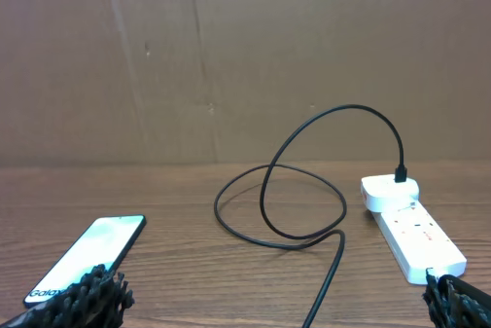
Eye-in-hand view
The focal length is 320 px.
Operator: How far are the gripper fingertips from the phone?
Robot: around 38.3 cm
